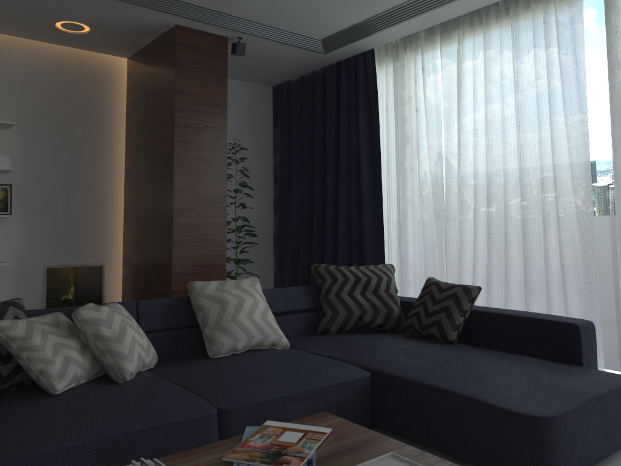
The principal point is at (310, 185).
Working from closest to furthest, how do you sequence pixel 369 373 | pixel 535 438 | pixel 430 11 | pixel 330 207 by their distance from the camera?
pixel 535 438 → pixel 369 373 → pixel 430 11 → pixel 330 207

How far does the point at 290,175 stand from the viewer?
5.65 m

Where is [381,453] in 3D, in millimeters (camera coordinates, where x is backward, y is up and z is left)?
(-1517, -760, -202)

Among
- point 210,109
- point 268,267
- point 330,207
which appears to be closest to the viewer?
point 210,109

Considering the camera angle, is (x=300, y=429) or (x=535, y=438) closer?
(x=300, y=429)

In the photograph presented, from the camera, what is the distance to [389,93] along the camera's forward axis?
4.65 m

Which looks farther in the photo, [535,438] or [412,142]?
[412,142]

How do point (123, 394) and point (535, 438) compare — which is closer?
point (535, 438)

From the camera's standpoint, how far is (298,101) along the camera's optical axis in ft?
18.2

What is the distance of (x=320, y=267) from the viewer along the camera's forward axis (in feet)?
11.9

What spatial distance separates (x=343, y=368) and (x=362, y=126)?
260cm

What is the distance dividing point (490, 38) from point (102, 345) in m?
3.20

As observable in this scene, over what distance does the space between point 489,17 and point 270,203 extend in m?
2.94

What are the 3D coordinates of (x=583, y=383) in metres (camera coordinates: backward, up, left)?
(-2.32, -0.86, -1.18)

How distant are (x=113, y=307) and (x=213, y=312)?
520mm

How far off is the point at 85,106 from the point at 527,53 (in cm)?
367

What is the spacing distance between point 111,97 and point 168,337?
283 centimetres

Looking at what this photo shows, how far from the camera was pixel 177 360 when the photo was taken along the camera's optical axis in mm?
2764

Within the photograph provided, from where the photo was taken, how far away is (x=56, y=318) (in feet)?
7.92

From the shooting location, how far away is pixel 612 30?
318cm

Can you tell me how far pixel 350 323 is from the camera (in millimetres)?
3380

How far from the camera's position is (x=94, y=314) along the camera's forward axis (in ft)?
7.82

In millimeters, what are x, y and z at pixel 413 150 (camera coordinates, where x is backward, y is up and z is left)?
(-4399, 287, -844)
